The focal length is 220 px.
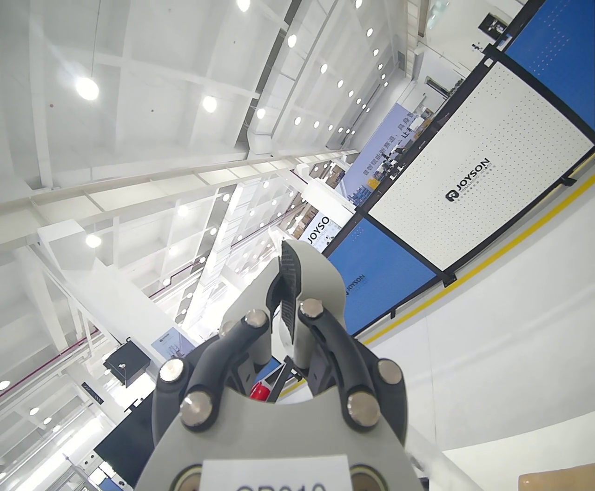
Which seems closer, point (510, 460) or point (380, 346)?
point (510, 460)

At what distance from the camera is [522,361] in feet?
3.745

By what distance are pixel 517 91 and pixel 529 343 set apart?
1677 millimetres

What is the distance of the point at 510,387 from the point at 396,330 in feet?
4.712

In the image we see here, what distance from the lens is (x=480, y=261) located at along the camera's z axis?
201.4 centimetres

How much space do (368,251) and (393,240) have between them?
0.922ft

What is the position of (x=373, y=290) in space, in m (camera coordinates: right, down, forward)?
(0.936, 0.561, 2.584)

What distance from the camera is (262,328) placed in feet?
0.258

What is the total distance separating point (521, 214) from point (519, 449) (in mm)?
1972

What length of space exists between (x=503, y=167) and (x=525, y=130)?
287mm

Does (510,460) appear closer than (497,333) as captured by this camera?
Yes

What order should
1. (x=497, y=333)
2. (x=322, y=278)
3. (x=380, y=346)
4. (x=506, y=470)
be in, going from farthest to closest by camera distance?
(x=380, y=346) > (x=497, y=333) > (x=506, y=470) > (x=322, y=278)

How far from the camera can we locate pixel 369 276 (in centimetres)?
252.2

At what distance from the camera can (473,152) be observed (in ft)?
5.457

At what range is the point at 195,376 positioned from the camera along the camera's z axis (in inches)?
2.50

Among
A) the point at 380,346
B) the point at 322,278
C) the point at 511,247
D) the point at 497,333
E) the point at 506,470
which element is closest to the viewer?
the point at 322,278

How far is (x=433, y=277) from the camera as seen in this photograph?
2.250m

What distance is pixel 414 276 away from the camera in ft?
7.610

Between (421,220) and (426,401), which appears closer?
(426,401)

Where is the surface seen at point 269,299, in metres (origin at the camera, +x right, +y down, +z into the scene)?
(-0.009, 0.025, 0.097)

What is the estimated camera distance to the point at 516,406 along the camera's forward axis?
1.025 metres

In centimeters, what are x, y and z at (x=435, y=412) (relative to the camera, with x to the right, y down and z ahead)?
(96.4, 112.9, 143.4)

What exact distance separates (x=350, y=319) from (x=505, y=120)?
2491mm
